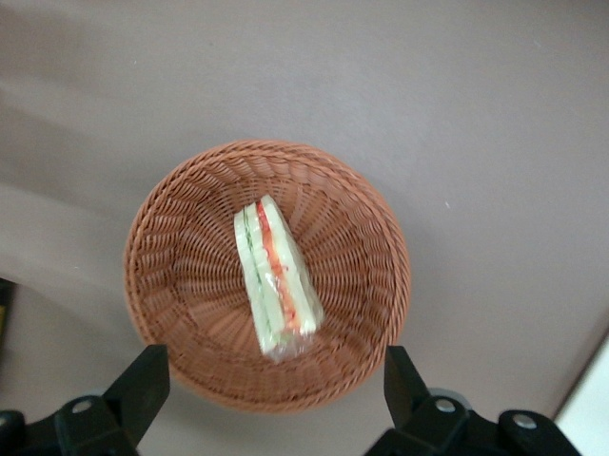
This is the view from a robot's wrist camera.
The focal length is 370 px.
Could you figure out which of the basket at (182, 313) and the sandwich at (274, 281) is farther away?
the basket

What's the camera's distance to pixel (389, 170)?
about 400 mm

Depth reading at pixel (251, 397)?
about 410 mm

